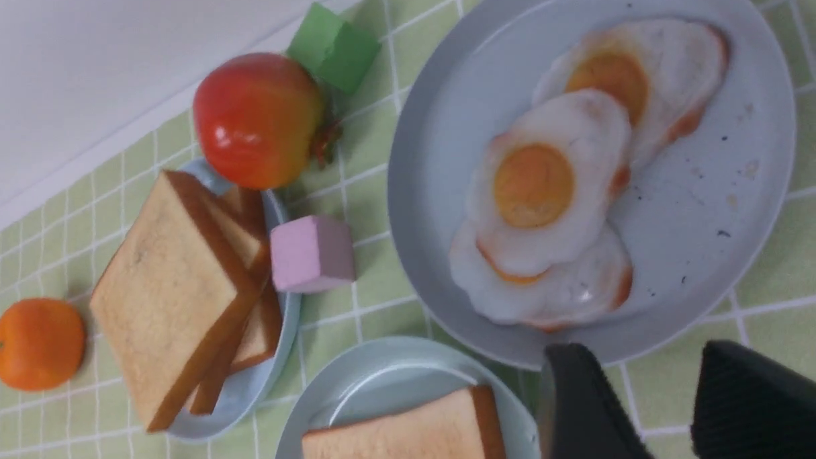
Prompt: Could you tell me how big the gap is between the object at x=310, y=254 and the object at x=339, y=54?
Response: 0.081 m.

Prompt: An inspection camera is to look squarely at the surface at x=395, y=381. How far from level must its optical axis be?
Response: 85 deg.

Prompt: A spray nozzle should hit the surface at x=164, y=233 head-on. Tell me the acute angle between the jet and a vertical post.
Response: 1 deg.

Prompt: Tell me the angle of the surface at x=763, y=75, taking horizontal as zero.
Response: 41 deg.

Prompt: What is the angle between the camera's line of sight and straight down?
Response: 37 deg.

